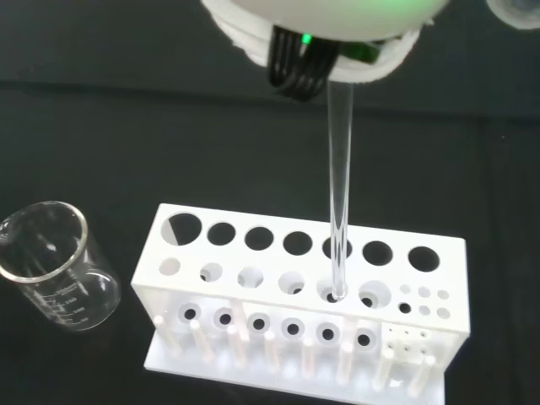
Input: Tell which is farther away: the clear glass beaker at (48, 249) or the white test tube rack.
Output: The clear glass beaker.
